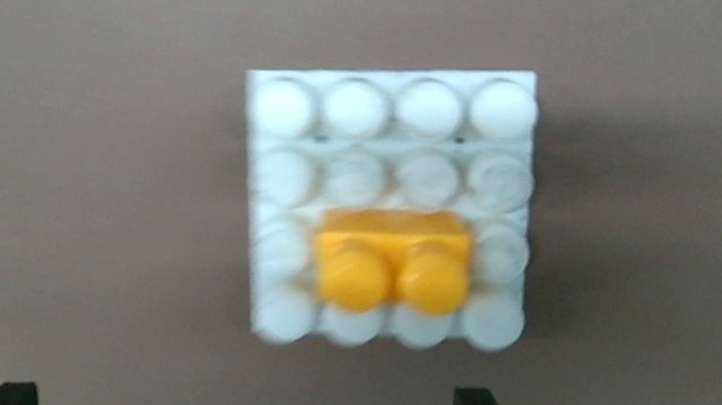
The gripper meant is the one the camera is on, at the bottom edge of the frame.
lateral offset of the orange-yellow block from the gripper fingers? Answer: 4.6 centimetres right
From this vantage point, how far off is the orange-yellow block? Answer: 29.1 centimetres
